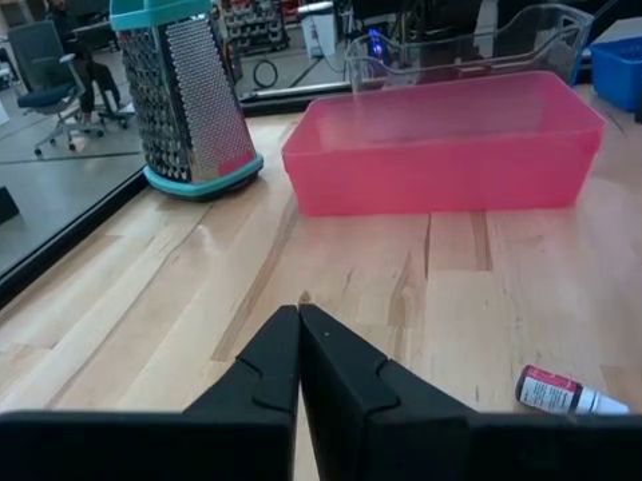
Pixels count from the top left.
Query: Suppose the planner mirrors the frame horizontally. Which side, left or right, holds the red squeeze bottle near (551, 393)?
Result: left
Query: From the wrist camera's view, if the gripper slides left, is it moving away from or toward the red squeeze bottle near (551, 393)?
Result: away from
